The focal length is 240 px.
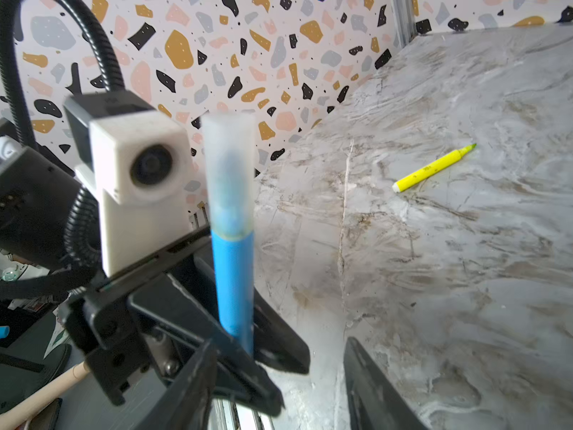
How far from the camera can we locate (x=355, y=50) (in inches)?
26.11

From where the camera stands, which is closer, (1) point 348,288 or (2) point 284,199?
(1) point 348,288

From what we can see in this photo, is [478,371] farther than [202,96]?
No

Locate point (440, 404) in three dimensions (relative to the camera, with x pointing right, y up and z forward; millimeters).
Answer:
(139, -159, 223)

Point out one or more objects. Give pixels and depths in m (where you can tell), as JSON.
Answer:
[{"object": "frosted clear pen cap", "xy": [230, 167]}, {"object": "yellow pen", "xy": [432, 169], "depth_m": 0.361}]

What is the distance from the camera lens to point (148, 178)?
0.10m

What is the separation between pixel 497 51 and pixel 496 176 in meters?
0.30

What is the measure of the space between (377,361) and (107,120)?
303mm

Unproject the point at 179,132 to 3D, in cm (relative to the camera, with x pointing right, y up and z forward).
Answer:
(-4.5, 3.3, 10.1)

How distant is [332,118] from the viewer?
24.14 inches

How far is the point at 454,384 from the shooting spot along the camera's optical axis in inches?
8.90

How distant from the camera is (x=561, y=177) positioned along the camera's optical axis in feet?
0.93

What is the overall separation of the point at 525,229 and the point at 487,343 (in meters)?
0.13

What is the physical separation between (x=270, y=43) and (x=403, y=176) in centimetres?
43.9

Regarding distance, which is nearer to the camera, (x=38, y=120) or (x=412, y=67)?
(x=38, y=120)

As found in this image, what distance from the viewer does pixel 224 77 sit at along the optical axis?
0.57 metres

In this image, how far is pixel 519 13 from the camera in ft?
1.58

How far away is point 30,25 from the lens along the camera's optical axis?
0.41 meters
